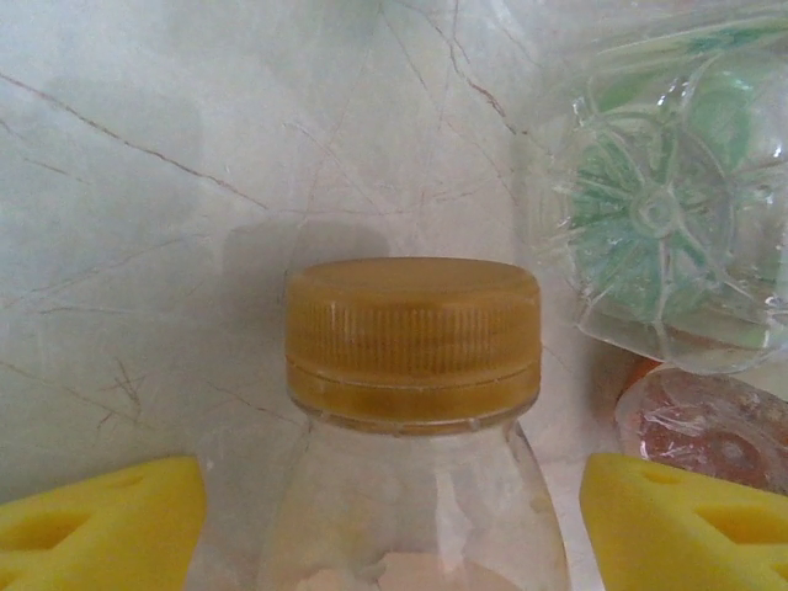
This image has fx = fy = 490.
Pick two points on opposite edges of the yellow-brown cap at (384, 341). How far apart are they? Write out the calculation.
Actual size ≈ 3.8 cm
Opposite edges: (285, 344), (539, 337)
Size in the image = √((539 - 285)² + (344 - 337)²) = 254 px
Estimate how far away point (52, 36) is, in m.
0.067
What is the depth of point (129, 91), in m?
0.072
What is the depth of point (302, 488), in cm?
7.8
